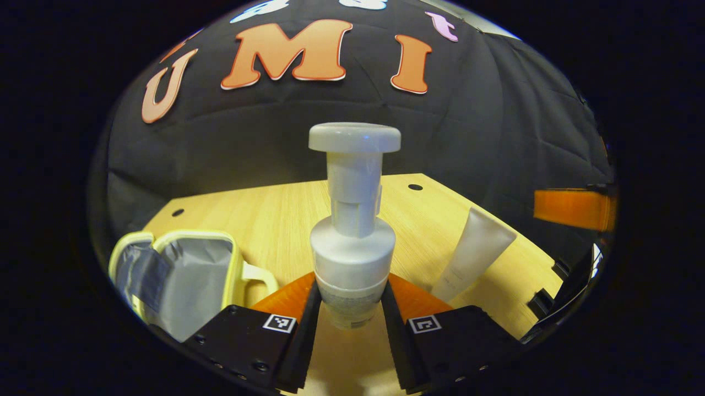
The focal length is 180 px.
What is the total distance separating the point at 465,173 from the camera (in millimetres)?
752

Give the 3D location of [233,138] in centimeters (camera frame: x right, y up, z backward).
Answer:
(-39.2, 23.8, -45.8)

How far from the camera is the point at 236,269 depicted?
0.191 meters

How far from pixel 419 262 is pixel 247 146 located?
0.621m

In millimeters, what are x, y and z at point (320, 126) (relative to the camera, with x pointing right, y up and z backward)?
(-13, 35, -66)

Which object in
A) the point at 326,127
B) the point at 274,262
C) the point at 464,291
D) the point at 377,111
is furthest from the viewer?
the point at 377,111

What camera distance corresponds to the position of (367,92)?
478mm

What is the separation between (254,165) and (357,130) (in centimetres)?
61.3

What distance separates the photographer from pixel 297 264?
28.5 cm

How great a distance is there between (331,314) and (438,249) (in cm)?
27.5

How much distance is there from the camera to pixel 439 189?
2.030ft

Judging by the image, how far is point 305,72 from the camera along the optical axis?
376 mm

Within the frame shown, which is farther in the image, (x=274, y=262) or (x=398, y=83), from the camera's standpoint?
(x=398, y=83)

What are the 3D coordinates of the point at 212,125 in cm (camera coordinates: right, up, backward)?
(-45.9, 28.9, -39.5)

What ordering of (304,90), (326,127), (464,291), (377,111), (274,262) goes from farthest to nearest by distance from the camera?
1. (377,111)
2. (304,90)
3. (274,262)
4. (464,291)
5. (326,127)

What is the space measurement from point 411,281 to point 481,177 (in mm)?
868

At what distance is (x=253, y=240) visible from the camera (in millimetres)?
341

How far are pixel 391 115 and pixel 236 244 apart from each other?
2.073 ft

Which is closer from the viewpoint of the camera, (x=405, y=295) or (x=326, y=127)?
(x=326, y=127)

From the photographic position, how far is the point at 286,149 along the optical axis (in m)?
0.549

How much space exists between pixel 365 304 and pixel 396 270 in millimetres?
190

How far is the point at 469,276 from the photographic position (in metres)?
0.140
